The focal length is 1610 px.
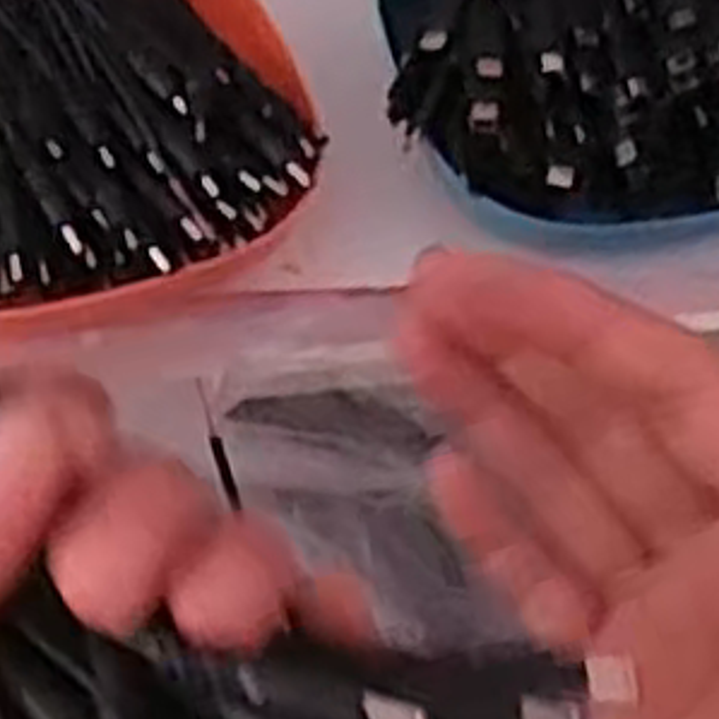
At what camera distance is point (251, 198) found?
1.443 ft

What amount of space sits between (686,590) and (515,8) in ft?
0.623

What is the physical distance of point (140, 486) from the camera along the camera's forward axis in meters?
0.233

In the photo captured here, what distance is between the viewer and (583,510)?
1.085ft

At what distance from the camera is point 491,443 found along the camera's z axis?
33.4 cm

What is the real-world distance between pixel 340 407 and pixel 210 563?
19.7 centimetres

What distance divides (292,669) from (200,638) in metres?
0.014

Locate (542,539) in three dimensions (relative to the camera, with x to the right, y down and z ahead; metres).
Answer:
(0.038, 0.037, 0.337)

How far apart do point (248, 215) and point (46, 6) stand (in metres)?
0.090

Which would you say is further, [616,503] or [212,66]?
[212,66]

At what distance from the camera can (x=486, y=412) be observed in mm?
332

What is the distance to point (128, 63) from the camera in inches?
17.87

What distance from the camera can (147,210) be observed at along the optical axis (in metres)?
0.429

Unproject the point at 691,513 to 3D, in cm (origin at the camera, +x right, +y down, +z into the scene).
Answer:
(6.6, 3.0, 32.1)

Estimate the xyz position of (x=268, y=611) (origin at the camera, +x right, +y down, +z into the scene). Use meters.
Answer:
(-0.013, 0.037, 0.234)

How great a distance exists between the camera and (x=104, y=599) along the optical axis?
22.4 cm

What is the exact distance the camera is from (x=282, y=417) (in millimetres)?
425

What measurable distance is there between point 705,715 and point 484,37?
21.0cm

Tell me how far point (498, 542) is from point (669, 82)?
16.0 centimetres

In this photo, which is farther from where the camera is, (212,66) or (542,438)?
(212,66)
